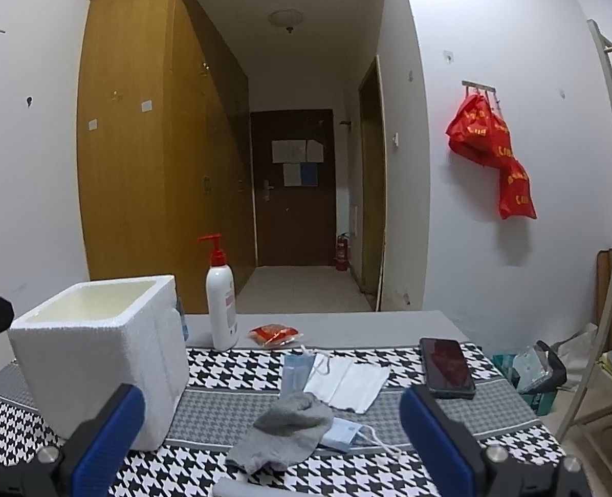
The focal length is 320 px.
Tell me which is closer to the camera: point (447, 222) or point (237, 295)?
point (447, 222)

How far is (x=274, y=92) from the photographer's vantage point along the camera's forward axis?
372.8 cm

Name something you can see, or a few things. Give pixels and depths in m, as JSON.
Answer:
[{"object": "black phone", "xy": [446, 367], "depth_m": 0.427}, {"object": "red packet", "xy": [275, 335], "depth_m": 0.520}, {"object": "pump bottle", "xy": [221, 303], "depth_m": 0.494}, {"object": "grey sock", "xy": [284, 433], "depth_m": 0.304}, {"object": "blue mask", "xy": [294, 372], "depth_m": 0.327}, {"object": "white foam box", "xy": [102, 354], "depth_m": 0.234}]

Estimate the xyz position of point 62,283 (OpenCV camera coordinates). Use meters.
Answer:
(-1.273, 0.137, 1.278)

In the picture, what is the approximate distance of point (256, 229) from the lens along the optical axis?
4.055 meters

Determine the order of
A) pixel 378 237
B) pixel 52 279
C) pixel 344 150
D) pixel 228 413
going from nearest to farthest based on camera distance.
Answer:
pixel 228 413, pixel 52 279, pixel 378 237, pixel 344 150

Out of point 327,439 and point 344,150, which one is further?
point 344,150

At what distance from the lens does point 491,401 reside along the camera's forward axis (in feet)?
1.142

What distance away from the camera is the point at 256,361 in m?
0.477

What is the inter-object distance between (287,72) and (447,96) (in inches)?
118.15

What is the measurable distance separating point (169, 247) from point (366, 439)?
4.772ft

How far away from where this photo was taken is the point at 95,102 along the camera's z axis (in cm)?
134.4

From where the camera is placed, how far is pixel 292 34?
8.251 ft

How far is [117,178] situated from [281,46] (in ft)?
7.816

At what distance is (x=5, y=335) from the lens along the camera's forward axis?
0.834 metres

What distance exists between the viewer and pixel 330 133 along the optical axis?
3.818 meters

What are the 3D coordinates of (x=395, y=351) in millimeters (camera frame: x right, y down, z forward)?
(158, 172, 503)

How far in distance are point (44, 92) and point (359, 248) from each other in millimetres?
2947
